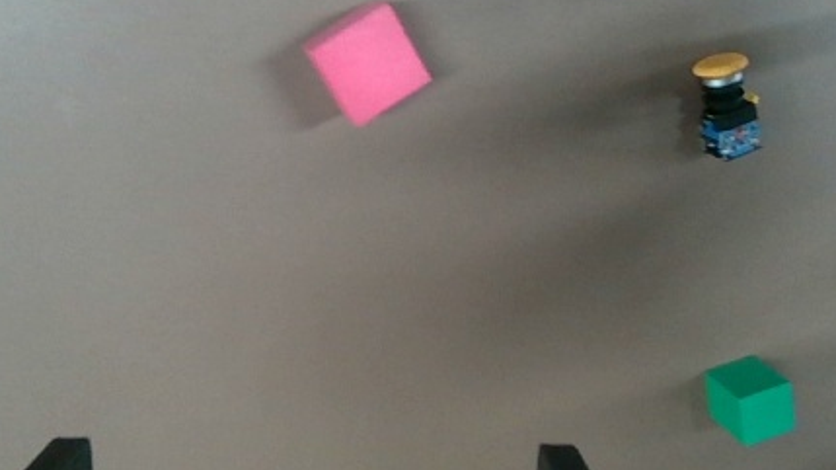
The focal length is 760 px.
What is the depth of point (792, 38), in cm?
60.5
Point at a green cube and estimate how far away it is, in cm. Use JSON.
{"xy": [749, 392], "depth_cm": 63.7}
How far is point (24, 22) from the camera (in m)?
0.509
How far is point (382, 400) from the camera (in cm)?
63.3
